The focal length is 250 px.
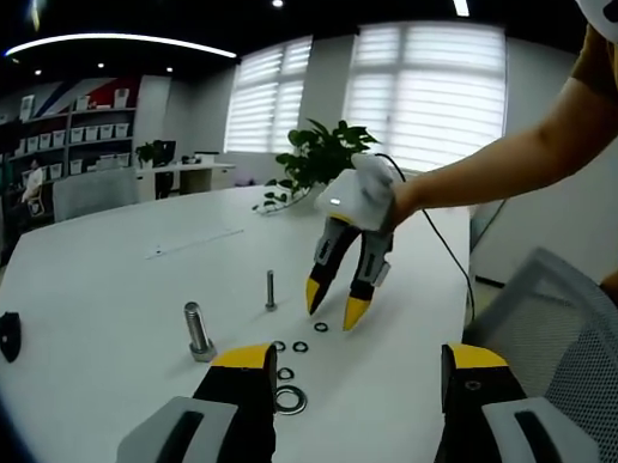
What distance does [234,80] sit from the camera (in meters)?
3.741

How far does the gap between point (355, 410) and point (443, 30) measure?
3.052 m

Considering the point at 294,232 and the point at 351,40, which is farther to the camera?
the point at 351,40

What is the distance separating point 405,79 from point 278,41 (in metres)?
2.235

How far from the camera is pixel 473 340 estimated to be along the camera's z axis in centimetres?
30.2

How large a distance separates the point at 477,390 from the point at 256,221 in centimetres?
76.9

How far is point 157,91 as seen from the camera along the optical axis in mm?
3802

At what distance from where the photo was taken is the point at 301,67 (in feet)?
9.642

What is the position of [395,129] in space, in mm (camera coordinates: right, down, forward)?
(852, -1049, 2321)

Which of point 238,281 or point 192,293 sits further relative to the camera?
point 238,281

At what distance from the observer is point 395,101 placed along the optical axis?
88.78 inches

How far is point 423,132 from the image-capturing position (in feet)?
7.072

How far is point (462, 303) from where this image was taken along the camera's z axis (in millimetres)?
391

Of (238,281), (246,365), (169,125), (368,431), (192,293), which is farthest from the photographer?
(169,125)

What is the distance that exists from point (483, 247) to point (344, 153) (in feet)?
5.813

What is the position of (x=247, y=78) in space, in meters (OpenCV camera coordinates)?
(-1.130, -2.542, 3.612)

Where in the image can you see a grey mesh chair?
[553, 328]

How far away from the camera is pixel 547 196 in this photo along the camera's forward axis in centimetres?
142.0
